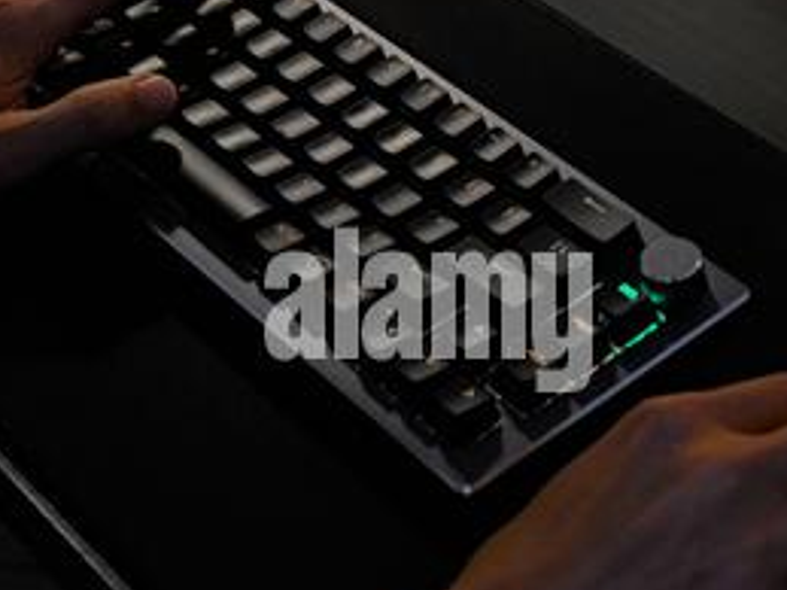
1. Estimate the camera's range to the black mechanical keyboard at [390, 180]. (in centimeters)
109.7 cm.
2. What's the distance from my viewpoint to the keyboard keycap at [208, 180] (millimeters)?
1116 mm.
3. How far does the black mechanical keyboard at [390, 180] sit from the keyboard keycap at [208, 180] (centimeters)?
7.8 cm.
